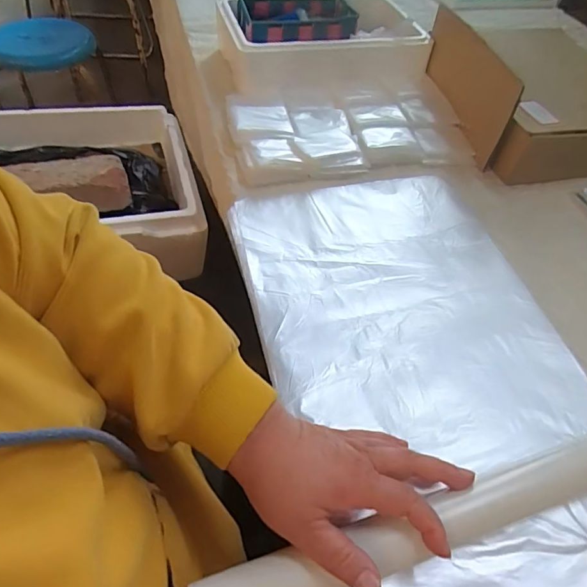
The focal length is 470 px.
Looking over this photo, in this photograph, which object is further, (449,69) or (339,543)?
(449,69)

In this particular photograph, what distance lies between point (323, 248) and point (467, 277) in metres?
0.169

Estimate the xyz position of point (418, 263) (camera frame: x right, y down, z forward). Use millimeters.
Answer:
(146, -35, 541)

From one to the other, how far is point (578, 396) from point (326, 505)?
0.292m

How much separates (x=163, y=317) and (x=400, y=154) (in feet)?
1.470

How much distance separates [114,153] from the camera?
0.754 m

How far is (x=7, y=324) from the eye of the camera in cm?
26.0

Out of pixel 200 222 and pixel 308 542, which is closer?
pixel 308 542

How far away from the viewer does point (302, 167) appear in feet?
1.997

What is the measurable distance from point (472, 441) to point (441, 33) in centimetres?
60.7

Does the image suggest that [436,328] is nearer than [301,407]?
No

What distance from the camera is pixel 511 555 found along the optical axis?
36.1cm

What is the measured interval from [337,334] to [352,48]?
0.494m

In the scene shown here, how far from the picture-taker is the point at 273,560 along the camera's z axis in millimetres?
320

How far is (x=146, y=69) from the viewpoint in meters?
1.763

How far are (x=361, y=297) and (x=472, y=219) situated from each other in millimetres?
203

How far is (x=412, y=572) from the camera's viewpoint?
353 mm

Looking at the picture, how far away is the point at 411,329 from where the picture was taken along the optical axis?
0.485 metres

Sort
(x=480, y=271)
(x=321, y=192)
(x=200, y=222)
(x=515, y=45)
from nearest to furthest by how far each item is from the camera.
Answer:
(x=480, y=271) → (x=321, y=192) → (x=200, y=222) → (x=515, y=45)

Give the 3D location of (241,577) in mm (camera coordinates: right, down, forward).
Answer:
(-34, 185, 313)

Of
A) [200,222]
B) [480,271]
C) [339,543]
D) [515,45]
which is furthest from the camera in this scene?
[515,45]

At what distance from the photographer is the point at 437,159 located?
0.659 meters

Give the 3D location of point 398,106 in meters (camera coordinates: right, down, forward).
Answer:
(0.162, -0.288, 0.708)
